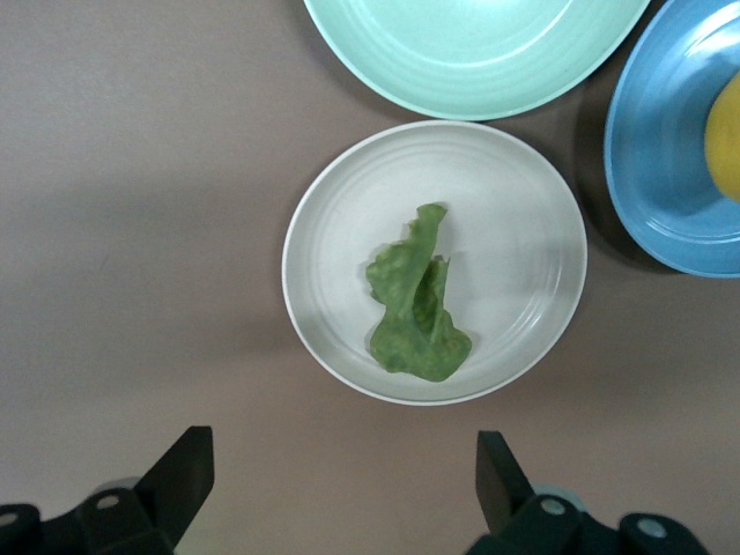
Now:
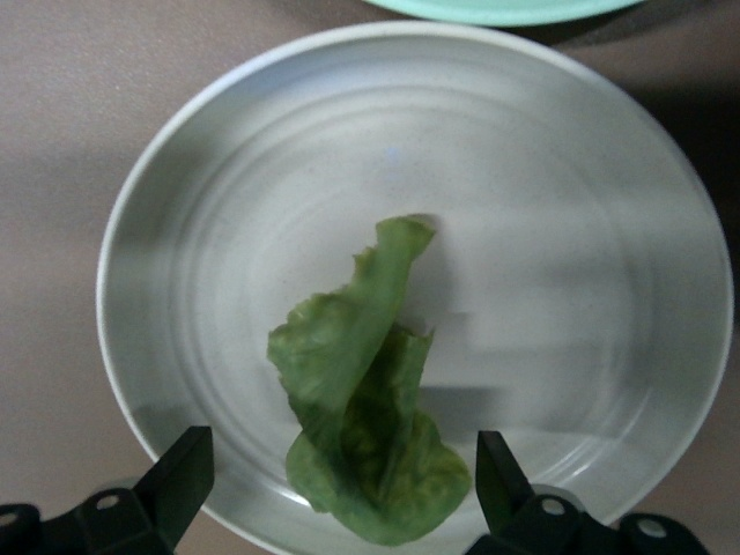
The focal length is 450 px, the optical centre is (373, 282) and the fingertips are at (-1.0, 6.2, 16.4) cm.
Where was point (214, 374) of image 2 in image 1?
[327, 296]
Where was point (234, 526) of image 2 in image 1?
[345, 380]
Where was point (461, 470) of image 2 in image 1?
[466, 338]
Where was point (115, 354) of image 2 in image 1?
[286, 284]
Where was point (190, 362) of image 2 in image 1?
[315, 289]
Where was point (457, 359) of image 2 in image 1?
[460, 275]
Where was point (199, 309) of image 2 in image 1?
[321, 260]
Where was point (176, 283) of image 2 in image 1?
[312, 247]
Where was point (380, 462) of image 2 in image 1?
[430, 323]
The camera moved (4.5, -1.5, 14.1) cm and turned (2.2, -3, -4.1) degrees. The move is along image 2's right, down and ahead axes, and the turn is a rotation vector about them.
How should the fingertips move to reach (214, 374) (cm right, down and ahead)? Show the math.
In image 1: (327, 296)
Lens distortion: small
Corrected for the turn = (327, 296) rotated by (-2.2, 3, 4.1) degrees = (349, 311)
Shift in x = 349 - 214 = 135 px
Pixels from centre = 349 - 373 = -24 px
Depth = (focal length * move right - pixels from centre * move ahead) / shift = (450 * 4.5 - (-24) * 14.1) / 135 = (2025 - (-338.4)) / 135 = 2363.4 / 135 = 17.5 cm
Right of the camera = (x - centre x) * depth / focal length = (214 - 373) * 17.5 / 450 = -6.2 cm
Down from the camera = (y - centre y) * depth / focal length = (374 - 282) * 17.5 / 450 = 3.6 cm
From the fingertips = (right, down, depth) - fingertips = (-6.2, 3.6, 17.5) - (-1.0, 6.2, 16.4) = (-5.2, -2.6, 1.1) cm
If I closed now, would that point be between the fingertips? no
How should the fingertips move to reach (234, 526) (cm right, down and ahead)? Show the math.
In image 1: (345, 380)
Lens distortion: small
Corrected for the turn = (345, 380) rotated by (-2.2, 3, 4.1) degrees = (361, 397)
Shift in y = 397 - 526 = -129 px
Pixels from centre = 397 - 282 = 115 px
Depth = (focal length * move down - pixels from centre * move ahead) / shift = (450 * (-1.5) - 115 * 14.1) / (-129) = (-675 - 1621.5) / (-129) = -2296.5 / (-129) = 17.8 cm
Right of the camera: about -5.6 cm
Down from the camera: about 9.8 cm
From the fingertips = (right, down, depth) - fingertips = (-5.6, 9.8, 17.8) - (-1.0, 6.2, 16.4) = (-4.6, 3.6, 1.4) cm
If I closed now, would that point be between the fingertips? no
